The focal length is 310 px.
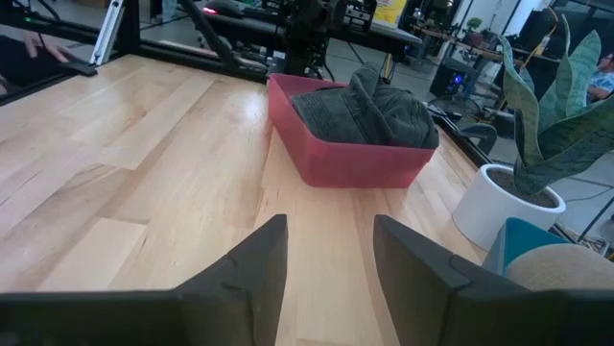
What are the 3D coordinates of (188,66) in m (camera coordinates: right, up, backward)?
(-0.255, 0.238, -0.682)

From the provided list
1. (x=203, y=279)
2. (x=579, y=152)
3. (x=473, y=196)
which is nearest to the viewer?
(x=203, y=279)

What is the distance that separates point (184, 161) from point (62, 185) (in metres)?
0.12

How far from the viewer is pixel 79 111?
419mm

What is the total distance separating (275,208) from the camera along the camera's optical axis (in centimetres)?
34.2

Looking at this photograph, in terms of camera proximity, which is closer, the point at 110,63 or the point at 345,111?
the point at 345,111

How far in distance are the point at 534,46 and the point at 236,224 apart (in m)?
5.16

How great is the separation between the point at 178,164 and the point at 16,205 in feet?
0.49

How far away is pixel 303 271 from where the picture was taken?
0.28m

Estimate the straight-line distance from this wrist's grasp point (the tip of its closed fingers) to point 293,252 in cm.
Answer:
19.4

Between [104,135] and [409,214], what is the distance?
1.308ft

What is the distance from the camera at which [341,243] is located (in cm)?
31.9

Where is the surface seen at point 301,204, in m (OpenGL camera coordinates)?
(-0.002, -0.035, -0.358)

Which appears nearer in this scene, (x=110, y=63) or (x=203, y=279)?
(x=203, y=279)

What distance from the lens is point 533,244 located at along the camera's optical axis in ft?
0.98

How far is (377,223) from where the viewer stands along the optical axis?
0.10m

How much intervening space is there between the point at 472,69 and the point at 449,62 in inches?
13.80

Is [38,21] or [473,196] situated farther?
[38,21]

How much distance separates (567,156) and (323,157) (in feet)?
0.80

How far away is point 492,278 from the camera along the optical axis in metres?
0.06

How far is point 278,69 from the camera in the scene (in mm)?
713

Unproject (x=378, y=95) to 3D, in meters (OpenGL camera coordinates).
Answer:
(0.109, 0.114, -0.447)

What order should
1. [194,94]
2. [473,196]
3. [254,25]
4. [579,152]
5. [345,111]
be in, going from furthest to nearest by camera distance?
[254,25] → [194,94] → [345,111] → [473,196] → [579,152]

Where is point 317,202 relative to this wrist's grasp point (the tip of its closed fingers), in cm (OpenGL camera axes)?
(0.6, -1.5, -25.9)

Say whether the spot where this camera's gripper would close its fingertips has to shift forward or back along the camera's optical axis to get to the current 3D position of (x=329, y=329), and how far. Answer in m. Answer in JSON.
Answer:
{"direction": "forward", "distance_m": 0.127}

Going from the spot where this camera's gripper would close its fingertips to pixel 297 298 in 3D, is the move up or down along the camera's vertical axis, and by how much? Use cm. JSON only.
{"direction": "down", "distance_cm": 8.3}

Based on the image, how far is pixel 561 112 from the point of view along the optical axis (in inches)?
11.90
